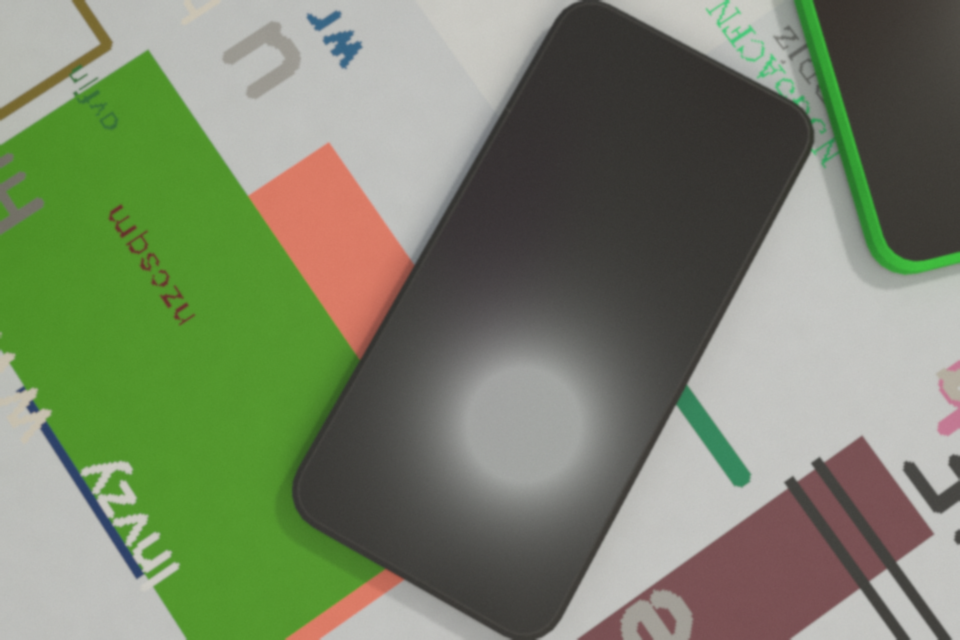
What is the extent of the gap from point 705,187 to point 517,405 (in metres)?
0.068

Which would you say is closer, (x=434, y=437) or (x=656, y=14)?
(x=434, y=437)

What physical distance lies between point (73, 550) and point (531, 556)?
10.7cm

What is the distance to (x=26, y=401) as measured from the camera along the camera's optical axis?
290mm

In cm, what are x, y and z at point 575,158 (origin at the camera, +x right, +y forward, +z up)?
(2.3, 28.9, 3.8)

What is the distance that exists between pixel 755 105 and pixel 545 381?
8.3cm

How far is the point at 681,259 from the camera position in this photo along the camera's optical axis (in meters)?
0.286

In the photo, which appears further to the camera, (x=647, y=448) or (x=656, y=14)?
(x=656, y=14)

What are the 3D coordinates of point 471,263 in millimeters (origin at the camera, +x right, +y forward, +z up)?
(-2, 286, 13)

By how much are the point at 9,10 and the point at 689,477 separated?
0.664ft

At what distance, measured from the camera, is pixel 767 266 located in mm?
294

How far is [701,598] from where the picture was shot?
28.4 cm

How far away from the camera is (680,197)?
0.288 metres

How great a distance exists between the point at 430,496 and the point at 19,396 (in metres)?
0.101

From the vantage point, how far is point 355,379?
0.282 m

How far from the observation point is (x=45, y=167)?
29.7 cm

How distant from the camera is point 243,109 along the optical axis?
0.299m

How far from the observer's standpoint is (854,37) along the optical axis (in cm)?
29.3

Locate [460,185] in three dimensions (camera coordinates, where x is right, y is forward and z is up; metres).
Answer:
(-0.005, 0.290, 0.032)

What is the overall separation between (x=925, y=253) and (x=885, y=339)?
22mm
